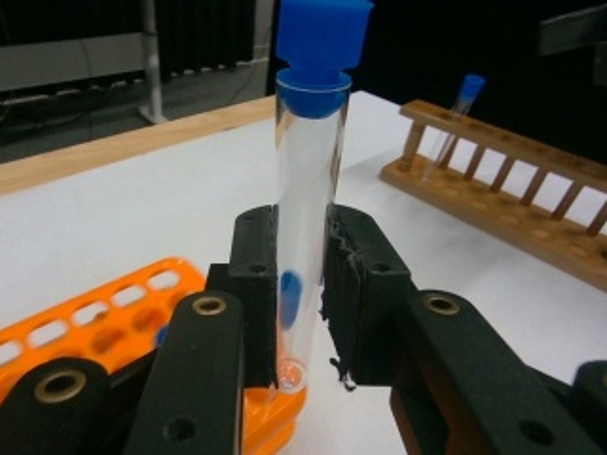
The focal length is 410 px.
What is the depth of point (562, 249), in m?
0.362
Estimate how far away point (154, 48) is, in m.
1.701
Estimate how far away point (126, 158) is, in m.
0.487
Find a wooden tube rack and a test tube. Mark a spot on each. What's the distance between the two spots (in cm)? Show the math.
Wooden tube rack: pixel (604, 260), depth ≈ 35.5 cm
Test tube: pixel (473, 80), depth ≈ 36.6 cm
Difference across the image ≈ 19.4 cm
Depth difference = 36.6 - 35.5 = 1.1 cm
Straight-line distance = √(difference across the image² + depth difference²) = √(19.4² + 1.1²) = 19.4 cm
